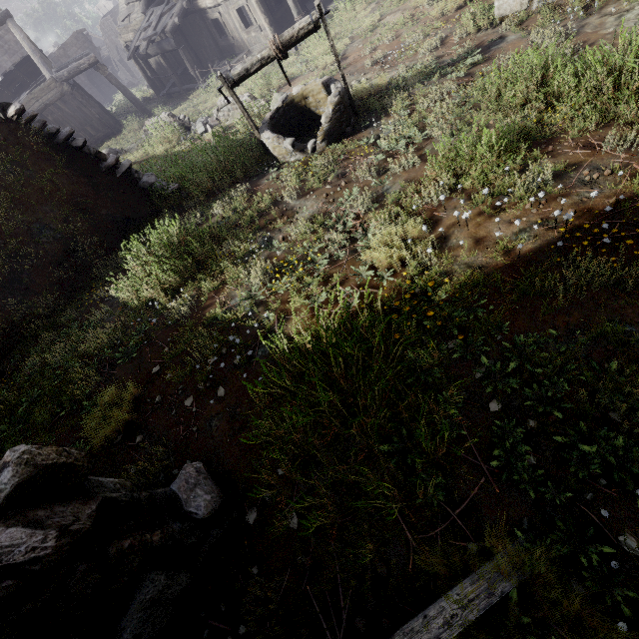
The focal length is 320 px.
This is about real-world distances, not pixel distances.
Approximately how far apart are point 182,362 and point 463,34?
9.69 metres

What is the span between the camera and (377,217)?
4293mm

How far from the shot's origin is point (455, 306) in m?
2.76

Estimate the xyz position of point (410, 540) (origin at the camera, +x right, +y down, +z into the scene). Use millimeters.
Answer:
(569, 1378, 1991)

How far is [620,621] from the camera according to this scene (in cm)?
142

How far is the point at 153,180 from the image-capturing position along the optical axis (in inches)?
275

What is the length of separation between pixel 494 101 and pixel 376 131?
2193mm

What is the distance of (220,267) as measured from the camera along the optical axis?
15.9 feet

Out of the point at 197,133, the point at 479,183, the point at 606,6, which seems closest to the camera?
the point at 479,183

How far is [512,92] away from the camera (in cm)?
459

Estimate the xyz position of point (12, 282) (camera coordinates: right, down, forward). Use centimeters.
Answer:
(-539, -66, 561)

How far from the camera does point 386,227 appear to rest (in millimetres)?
4180

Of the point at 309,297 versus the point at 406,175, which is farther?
the point at 406,175

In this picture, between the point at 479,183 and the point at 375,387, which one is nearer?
the point at 375,387

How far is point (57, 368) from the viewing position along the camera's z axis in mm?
4684

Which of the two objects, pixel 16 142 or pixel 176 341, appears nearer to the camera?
pixel 176 341

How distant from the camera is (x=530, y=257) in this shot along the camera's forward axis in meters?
2.84

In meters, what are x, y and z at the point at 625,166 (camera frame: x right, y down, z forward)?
(3.03, -1.52, 3.17)

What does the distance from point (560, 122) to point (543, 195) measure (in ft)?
5.94

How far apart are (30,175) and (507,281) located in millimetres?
7898

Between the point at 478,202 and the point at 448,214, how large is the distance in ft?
1.07

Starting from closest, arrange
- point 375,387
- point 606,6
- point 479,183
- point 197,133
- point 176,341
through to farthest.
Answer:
point 375,387 → point 479,183 → point 176,341 → point 606,6 → point 197,133

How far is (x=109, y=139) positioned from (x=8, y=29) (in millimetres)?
27984
